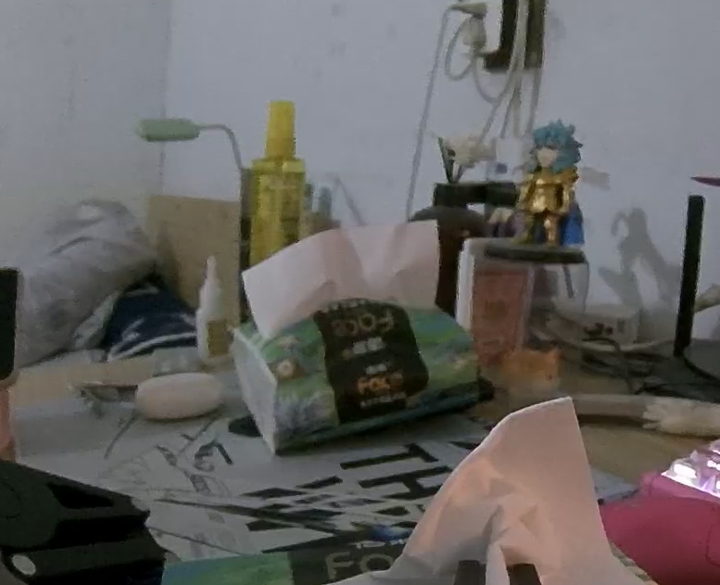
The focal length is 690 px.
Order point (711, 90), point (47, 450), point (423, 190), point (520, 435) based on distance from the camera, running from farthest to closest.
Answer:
1. point (423, 190)
2. point (711, 90)
3. point (47, 450)
4. point (520, 435)

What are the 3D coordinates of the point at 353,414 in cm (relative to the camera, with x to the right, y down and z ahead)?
(-0.4, 6.9, 39.2)

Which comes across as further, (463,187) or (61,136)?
(61,136)

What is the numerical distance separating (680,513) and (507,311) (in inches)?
11.61

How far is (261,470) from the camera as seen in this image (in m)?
0.367

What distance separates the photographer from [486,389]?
1.456 feet

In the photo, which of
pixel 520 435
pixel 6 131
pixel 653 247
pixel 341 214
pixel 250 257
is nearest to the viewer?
pixel 520 435

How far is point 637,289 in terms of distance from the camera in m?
0.715

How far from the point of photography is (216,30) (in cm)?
162.9

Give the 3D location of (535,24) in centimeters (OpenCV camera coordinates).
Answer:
(20.3, -34.4, 81.2)

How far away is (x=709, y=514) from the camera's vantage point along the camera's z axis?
0.780 ft

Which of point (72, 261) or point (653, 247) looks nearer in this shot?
point (653, 247)

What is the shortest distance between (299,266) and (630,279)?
1.483 ft

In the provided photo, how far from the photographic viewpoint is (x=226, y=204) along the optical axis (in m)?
1.694

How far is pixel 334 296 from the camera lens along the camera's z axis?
41.8 centimetres

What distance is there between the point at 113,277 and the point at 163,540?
1.678m

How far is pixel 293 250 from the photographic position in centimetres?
41.4

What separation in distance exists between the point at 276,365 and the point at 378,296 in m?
0.081

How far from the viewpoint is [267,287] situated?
1.361 feet

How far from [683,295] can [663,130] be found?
20.0cm

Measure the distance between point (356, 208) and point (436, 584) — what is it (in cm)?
109.2

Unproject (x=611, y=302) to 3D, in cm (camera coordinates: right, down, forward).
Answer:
(28.1, 0.7, 74.8)

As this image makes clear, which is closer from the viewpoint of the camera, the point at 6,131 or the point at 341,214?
the point at 341,214
